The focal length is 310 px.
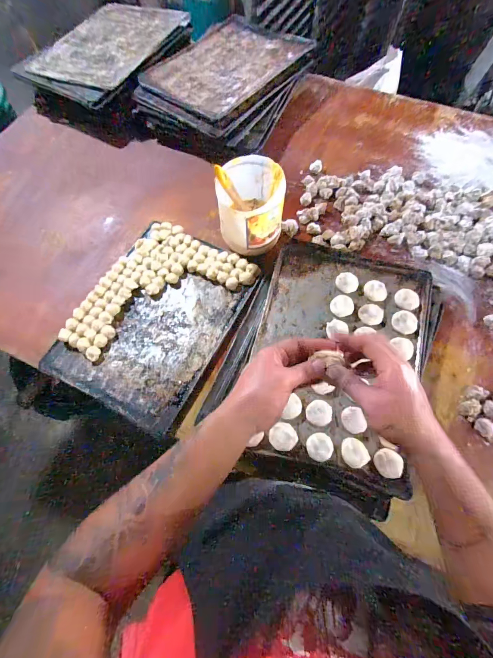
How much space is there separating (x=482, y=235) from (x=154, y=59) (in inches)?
39.15

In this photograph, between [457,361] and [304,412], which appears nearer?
[304,412]

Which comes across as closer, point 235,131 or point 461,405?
point 461,405

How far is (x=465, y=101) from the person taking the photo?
1.467m

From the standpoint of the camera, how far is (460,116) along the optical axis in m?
0.904

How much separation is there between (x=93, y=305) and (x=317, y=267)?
0.514 meters

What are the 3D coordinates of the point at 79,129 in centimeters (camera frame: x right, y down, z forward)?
(-49.6, -59.2, 91.1)

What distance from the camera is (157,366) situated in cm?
66.3

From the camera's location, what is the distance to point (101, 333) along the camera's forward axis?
682 mm

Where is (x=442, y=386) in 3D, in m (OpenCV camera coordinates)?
(0.400, 0.118, 0.627)

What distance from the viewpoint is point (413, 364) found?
595mm

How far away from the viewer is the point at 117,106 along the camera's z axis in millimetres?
848

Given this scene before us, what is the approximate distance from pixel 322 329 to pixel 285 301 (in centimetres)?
9.8

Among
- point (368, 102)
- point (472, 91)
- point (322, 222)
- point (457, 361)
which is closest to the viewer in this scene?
point (457, 361)

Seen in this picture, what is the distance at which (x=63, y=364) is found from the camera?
0.650m

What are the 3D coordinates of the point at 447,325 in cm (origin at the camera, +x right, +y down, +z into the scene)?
(43.2, -0.7, 65.9)

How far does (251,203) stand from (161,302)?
12.55 inches

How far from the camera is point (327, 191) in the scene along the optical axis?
2.637 feet

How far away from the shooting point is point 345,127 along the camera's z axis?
887mm

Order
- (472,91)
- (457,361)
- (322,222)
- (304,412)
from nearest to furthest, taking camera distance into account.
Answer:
(304,412) → (457,361) → (322,222) → (472,91)

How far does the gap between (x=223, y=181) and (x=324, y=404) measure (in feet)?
1.601

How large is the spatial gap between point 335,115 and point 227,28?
44.6 centimetres

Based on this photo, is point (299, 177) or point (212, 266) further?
point (299, 177)
